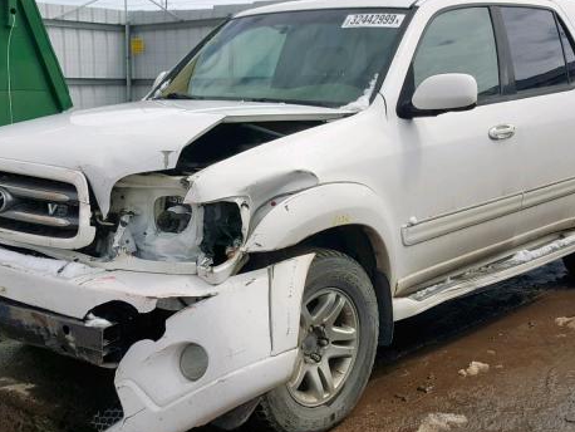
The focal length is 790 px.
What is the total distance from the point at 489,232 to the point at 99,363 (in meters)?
2.27

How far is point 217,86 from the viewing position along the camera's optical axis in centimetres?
436

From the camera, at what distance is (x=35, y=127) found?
355cm

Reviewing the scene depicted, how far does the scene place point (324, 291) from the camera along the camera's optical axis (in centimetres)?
326

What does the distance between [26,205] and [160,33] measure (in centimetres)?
1097

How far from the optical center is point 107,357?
2.91m

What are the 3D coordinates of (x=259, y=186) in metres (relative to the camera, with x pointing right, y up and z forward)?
(-0.11, 0.11, 2.97)

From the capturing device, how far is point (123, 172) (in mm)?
2905

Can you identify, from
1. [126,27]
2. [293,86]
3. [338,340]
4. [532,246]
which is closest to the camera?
[338,340]

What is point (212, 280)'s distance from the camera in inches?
112

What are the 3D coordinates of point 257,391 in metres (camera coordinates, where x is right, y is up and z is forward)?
(-0.11, -0.63, 2.87)

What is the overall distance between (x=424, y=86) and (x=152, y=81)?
417 inches

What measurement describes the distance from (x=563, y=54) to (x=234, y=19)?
82.2 inches

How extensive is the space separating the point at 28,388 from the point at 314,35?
231cm

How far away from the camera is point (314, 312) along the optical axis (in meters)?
3.28

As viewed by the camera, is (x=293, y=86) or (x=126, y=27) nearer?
(x=293, y=86)

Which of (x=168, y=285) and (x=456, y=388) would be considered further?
(x=456, y=388)

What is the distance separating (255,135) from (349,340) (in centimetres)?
98

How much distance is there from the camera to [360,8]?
4.22 m

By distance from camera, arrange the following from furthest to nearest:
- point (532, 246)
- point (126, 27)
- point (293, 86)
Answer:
point (126, 27) > point (532, 246) > point (293, 86)

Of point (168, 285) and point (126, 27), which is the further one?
point (126, 27)

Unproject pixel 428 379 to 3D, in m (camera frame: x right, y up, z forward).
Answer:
(0.71, -0.82, 3.98)

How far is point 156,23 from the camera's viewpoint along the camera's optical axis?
13610mm
